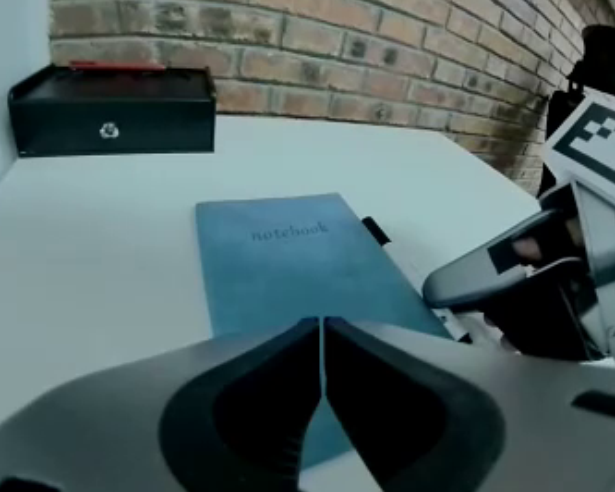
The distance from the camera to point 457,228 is 32 cm.
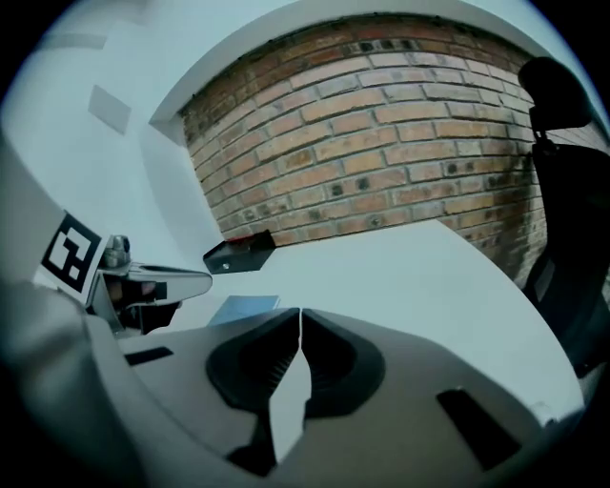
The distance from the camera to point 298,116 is 34 cm.
